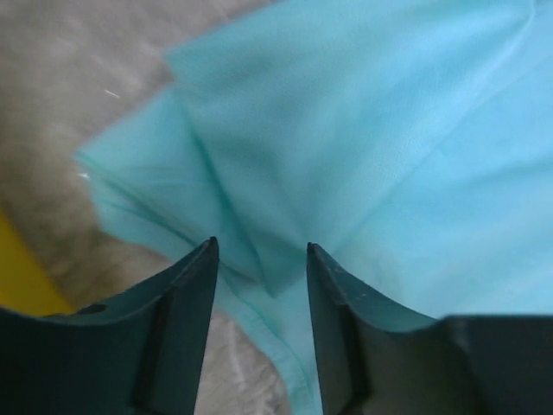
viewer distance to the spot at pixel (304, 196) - 16.4 cm
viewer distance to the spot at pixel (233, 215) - 16.2 cm
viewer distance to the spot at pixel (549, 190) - 20.6 cm
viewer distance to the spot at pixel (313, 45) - 15.0 cm
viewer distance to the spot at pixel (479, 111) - 18.1 cm
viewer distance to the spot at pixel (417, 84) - 16.0 cm
